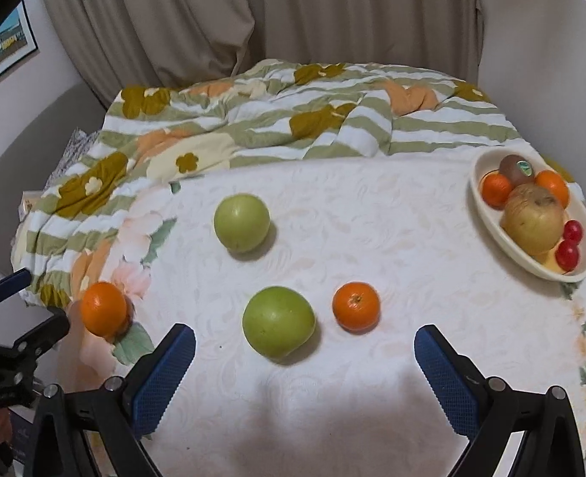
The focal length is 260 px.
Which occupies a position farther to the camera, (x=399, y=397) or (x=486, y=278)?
(x=486, y=278)

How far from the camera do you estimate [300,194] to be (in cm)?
29.3

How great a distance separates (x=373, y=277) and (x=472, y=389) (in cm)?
16.4

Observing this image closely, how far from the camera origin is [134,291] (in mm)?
255

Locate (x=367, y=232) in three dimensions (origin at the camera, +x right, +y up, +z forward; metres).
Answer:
(0.072, 0.006, 0.248)

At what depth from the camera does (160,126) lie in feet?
2.658

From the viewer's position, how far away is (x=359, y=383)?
6.68 inches

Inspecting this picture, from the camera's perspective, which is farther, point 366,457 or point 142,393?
point 366,457

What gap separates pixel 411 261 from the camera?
0.727 ft

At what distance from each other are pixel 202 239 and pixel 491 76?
4.535ft

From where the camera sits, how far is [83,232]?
634mm

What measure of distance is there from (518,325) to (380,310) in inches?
5.50

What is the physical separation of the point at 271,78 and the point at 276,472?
1149 millimetres

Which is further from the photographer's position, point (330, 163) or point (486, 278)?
point (330, 163)

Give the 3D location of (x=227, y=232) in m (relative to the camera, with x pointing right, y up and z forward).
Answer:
(-0.059, 0.005, 0.230)

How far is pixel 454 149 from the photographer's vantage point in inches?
20.71

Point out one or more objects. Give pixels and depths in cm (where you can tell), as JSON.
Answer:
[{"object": "rumpled quilt", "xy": [260, 125], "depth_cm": 72.4}, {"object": "sticker", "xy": [526, 168]}, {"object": "yellow-brown apple", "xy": [532, 219]}, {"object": "white embossed cloth", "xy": [388, 261], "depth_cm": 22.6}, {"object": "pale green apple", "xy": [242, 222], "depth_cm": 22.9}, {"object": "small orange mandarin", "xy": [357, 306], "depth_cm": 17.9}]

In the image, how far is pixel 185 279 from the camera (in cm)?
25.3
